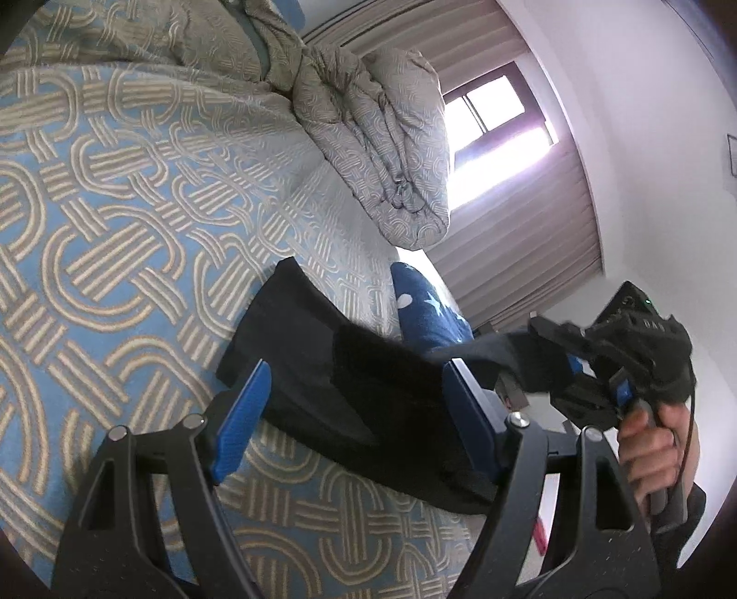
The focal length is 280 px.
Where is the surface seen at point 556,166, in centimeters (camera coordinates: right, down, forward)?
(193.2, -124.9, 201.5)

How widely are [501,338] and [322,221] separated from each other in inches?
12.74

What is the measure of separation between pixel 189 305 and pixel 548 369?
22.5 centimetres

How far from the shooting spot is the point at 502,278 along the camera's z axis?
2669 millimetres

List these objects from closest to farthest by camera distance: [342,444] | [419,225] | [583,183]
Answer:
[342,444] < [419,225] < [583,183]

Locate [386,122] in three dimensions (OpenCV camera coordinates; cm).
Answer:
(9.0, -48.8, 69.1)

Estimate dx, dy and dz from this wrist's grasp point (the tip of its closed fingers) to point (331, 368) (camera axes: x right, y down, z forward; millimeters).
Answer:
(-17, 19, 78)

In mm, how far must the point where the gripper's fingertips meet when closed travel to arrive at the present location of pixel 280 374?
61

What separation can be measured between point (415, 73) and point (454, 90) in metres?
1.808

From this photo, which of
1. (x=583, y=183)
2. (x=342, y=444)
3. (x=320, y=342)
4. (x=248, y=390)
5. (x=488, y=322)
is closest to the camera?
(x=248, y=390)

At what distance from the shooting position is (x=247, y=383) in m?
0.093

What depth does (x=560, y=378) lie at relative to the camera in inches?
6.08

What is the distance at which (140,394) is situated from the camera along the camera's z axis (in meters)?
0.092

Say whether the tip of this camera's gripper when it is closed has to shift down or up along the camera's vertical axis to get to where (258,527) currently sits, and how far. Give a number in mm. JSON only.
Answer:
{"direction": "down", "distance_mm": 72}

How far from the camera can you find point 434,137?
26.76 inches

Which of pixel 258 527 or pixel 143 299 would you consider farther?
pixel 143 299

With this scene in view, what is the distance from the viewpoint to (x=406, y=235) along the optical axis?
2.589ft

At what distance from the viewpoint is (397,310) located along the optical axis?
473 millimetres

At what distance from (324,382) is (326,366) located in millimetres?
15

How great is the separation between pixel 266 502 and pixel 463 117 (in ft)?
8.968

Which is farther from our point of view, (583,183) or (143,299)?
(583,183)

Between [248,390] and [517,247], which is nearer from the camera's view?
[248,390]

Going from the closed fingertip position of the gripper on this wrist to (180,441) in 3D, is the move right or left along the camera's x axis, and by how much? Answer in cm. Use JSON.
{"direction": "left", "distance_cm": 4.8}

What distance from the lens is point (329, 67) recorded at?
0.634 meters

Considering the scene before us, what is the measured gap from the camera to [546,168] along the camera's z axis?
2.045m

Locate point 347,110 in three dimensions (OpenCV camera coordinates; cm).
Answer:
(-2.1, -54.4, 70.8)

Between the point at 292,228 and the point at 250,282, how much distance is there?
13.6 centimetres
